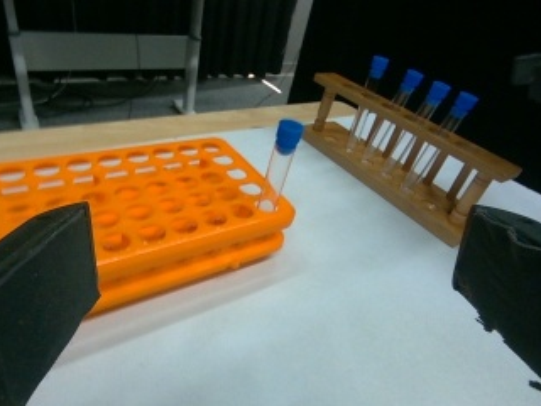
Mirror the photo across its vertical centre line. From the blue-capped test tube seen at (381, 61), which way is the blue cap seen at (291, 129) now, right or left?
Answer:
Right.
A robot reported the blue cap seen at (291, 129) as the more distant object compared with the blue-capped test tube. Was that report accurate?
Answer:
No.
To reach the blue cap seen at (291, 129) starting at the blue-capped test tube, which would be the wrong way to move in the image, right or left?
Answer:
Right.
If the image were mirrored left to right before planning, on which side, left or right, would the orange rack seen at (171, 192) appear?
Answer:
Right.
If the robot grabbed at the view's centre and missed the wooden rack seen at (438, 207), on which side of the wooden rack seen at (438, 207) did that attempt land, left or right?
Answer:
Left.
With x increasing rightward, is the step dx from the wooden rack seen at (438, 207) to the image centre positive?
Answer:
No.
